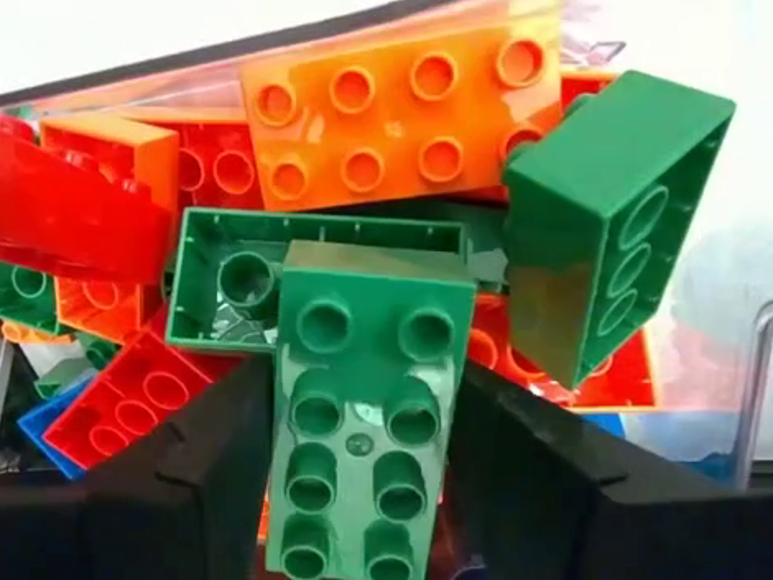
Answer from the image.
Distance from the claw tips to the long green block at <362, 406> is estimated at 1.7 centimetres.
